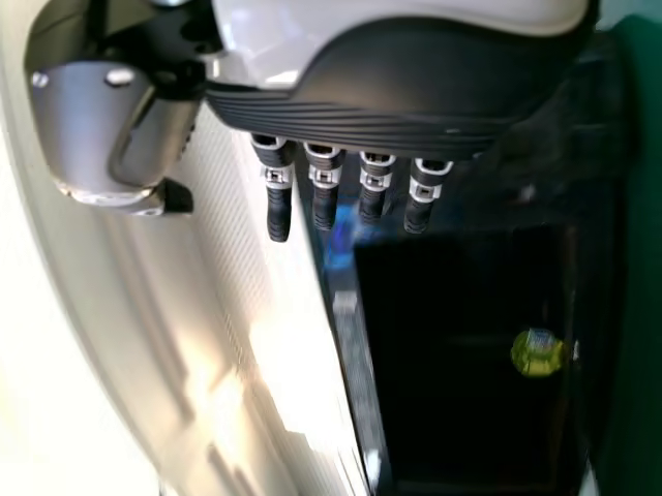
From where the picture was taken, pixel x=630, y=229 is about 0.247 metres away.
From where the picture was taken, pixel x=619, y=208 is about 0.254 metres away.
From where the picture was taken, pixel x=628, y=38 is about 0.205 metres away.
From where the picture was taken, pixel x=569, y=110 is about 0.226 metres away.
From where the picture was taken, pixel x=547, y=103 is about 0.230 metres away.
From where the picture was taken, pixel x=564, y=204 is about 0.264 metres away.
